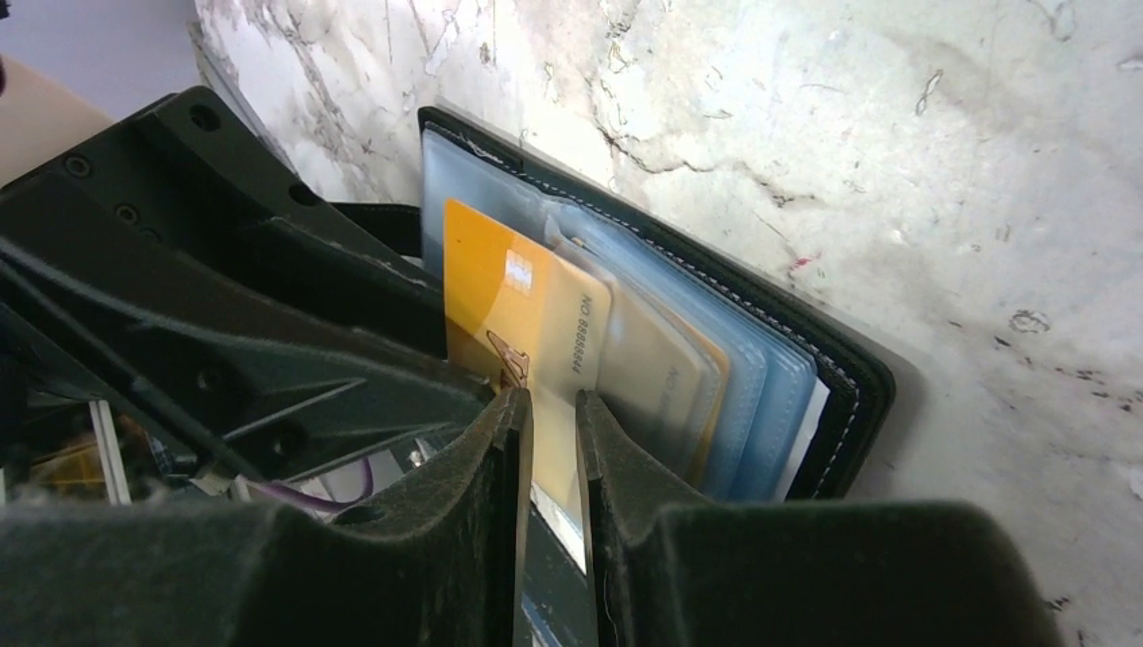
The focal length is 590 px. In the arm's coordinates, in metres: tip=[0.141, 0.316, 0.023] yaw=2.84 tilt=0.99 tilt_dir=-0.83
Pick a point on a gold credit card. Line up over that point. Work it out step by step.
Gold credit card: pixel (526, 302)
Where the gripper would land: (568, 395)
Error right in the picture: about -0.012 m
Error up in the picture: about 0.022 m
Picture right, in the arm's axes = (cos(yaw), sin(yaw)) = (cos(2.84), sin(2.84)) = (-0.955, 0.297)
Picture up, in the arm's axes = (-sin(yaw), cos(yaw)) = (-0.297, -0.955)
Move = error right * picture right + error up * picture up = -0.012 * (-0.955, 0.297) + 0.022 * (-0.297, -0.955) = (0.005, -0.025) m
Goal = tip + move = (0.141, 0.316) + (0.005, -0.025) = (0.146, 0.291) m
Length of the move = sqrt(0.005^2 + (-0.025)^2) = 0.025 m
Lined up to begin with (within 0.02 m)? 0.025 >= 0.02, so no
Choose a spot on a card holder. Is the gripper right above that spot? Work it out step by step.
Card holder: pixel (510, 182)
Where the gripper would land: (568, 395)
Error right in the picture: about -0.024 m
Error up in the picture: about 0.050 m
Picture right, in the arm's axes = (cos(yaw), sin(yaw)) = (cos(2.84), sin(2.84)) = (-0.955, 0.297)
Picture up, in the arm's axes = (-sin(yaw), cos(yaw)) = (-0.297, -0.955)
Move = error right * picture right + error up * picture up = -0.024 * (-0.955, 0.297) + 0.050 * (-0.297, -0.955) = (0.008, -0.055) m
Goal = tip + move = (0.141, 0.316) + (0.008, -0.055) = (0.149, 0.261) m
Length of the move = sqrt(0.008^2 + (-0.055)^2) = 0.056 m
Lined up (within 0.02 m)? 0.056 >= 0.02, so no
